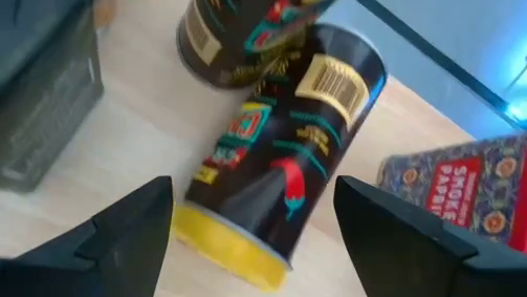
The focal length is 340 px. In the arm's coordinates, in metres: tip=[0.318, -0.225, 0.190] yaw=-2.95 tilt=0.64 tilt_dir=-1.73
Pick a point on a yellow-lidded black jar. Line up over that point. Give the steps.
Yellow-lidded black jar: at (284, 180)
Going straight down, the gripper lands at: (246, 197)
Offset right in the image ≈ 0.013 m
Offset up in the image ≈ 0.007 m
Image right, in the arm's axes = (cos(yaw), sin(yaw)) = (cos(-2.95), sin(-2.95)) = (-0.982, -0.190)
Image up, in the arm's axes = (-sin(yaw), cos(yaw)) = (0.190, -0.982)
Move = offset right × image right + offset up × image up = 0.013 × (-0.982, -0.190) + 0.007 × (0.190, -0.982) = (-0.011, -0.009) m
Goal = tip + move = (0.318, -0.225) + (-0.011, -0.009) = (0.307, -0.234) m
Distance to move = √((-0.011)² + (-0.009)²) = 0.014 m
Lined up already (within 0.02 m)? 0.014 < 0.02, so yes
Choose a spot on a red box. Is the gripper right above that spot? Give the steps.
Red box: at (478, 195)
Going straight down, the gripper lands at: (246, 197)
Offset right in the image ≈ 0.089 m
Offset up in the image ≈ 0.001 m
Image right, in the arm's axes = (cos(yaw), sin(yaw)) = (cos(-2.95), sin(-2.95)) = (-0.982, -0.190)
Image up, in the arm's axes = (-sin(yaw), cos(yaw)) = (0.190, -0.982)
Move = offset right × image right + offset up × image up = 0.089 × (-0.982, -0.190) + 0.001 × (0.190, -0.982) = (-0.087, -0.018) m
Goal = tip + move = (0.318, -0.225) + (-0.087, -0.018) = (0.231, -0.243) m
Distance to move = √((-0.087)² + (-0.018)²) = 0.089 m
Lined up (within 0.02 m)? 0.089 ≥ 0.02, so no
